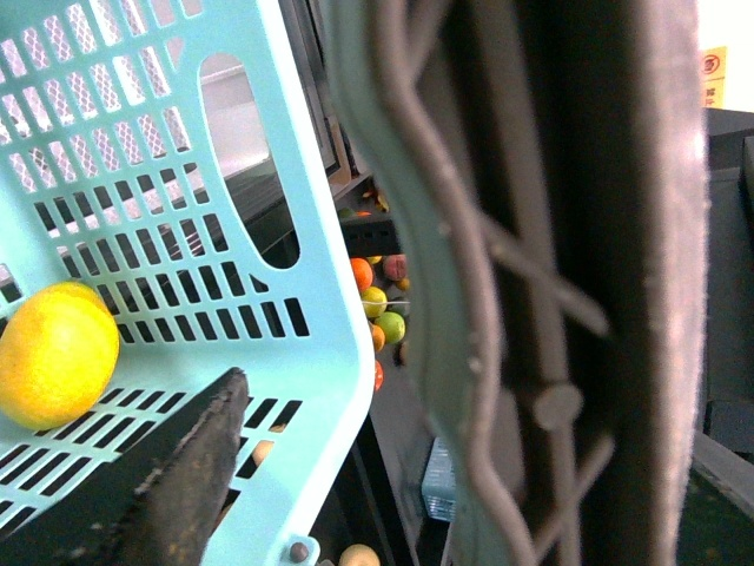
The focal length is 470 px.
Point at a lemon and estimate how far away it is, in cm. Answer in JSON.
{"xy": [52, 355], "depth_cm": 24.5}
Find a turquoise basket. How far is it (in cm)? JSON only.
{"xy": [164, 235], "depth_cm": 26.0}
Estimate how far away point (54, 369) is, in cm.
24.6
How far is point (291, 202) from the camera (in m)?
0.234
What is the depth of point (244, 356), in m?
0.282
